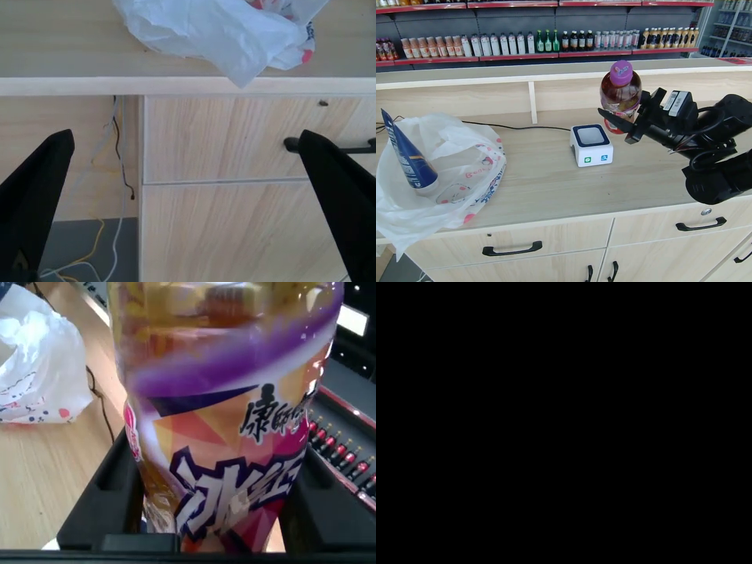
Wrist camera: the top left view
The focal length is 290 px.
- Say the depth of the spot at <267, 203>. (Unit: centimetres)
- 43.0 cm
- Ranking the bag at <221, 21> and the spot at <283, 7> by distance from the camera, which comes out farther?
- the spot at <283, 7>
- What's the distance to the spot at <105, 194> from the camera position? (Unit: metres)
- 1.087 m
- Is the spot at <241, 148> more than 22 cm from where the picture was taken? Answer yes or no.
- yes
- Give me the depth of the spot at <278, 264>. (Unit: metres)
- 0.577 m
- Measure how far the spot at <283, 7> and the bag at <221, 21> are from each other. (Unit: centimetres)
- 20.7 cm
